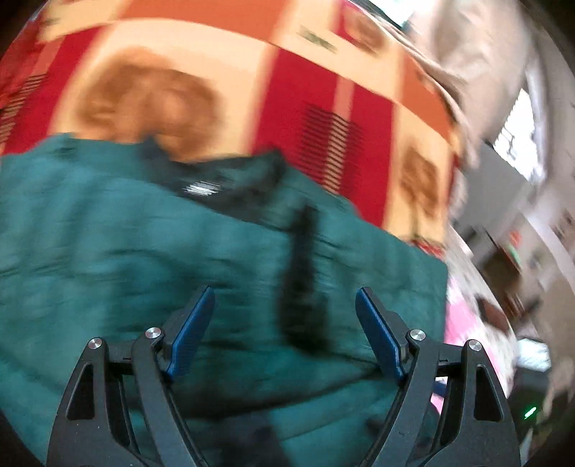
[INFO] measured depth of the surface at 203,243 (centimetres): 12.3
[INFO] Euclidean distance the surface at 362,68 to the surface at 228,230 (centimetres): 36.0
[INFO] camera-nearest of the surface at 362,68 and the surface at 130,172: surface at 130,172
